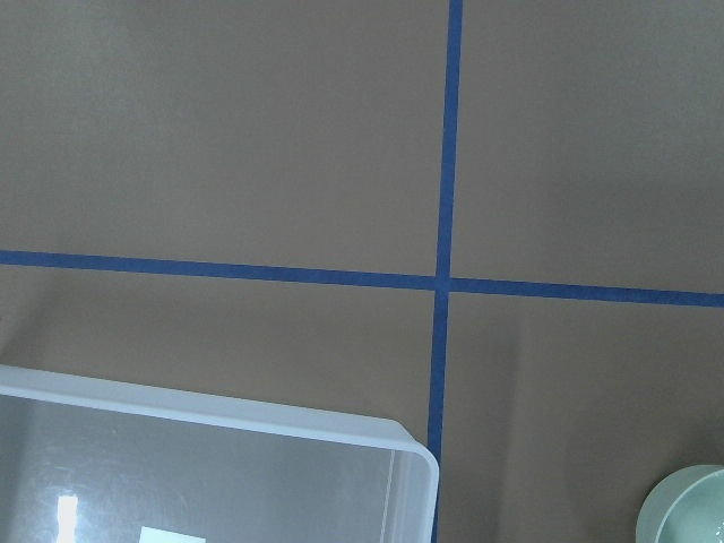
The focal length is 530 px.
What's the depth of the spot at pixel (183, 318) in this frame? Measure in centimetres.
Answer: 37.1 centimetres
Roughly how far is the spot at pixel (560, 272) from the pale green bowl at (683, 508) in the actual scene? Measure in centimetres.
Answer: 18.0 centimetres
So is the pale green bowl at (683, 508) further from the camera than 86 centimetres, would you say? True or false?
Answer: false
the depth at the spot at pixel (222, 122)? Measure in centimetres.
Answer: 38.1 centimetres
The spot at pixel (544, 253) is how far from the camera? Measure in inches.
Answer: 14.6 inches
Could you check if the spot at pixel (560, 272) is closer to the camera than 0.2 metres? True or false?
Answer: false
